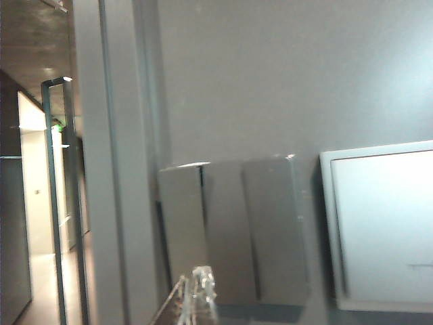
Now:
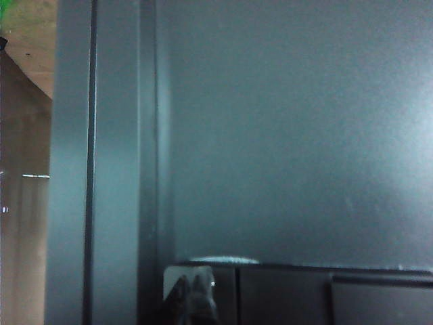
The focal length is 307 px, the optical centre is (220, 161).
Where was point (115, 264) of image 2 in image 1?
[132, 176]
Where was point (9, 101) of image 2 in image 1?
out of view
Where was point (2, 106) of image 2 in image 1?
out of view
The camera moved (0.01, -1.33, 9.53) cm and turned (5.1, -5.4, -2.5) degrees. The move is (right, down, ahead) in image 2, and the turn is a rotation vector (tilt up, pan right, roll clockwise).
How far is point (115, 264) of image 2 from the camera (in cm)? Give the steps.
Match in image 1: (132, 176)
Lens distortion: small
With the camera's turn undone = (132, 176) rotated by (-5.1, 5.4, 2.5) degrees = (161, 200)
Disparity in y = 200 - 264 = -64 px
Pixels from centre = 200 - 161 = 39 px
Depth = (focal length * move down - pixels from centre * move ahead) / disparity = (307 * (-1.33) - 39 * 9.53) / (-64) = (-408.31 - 371.67) / (-64) = -779.98 / (-64) = 12.2 cm
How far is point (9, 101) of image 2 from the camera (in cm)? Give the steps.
Match in image 1: out of view, so can't triangulate
Depth: about 248.6 cm
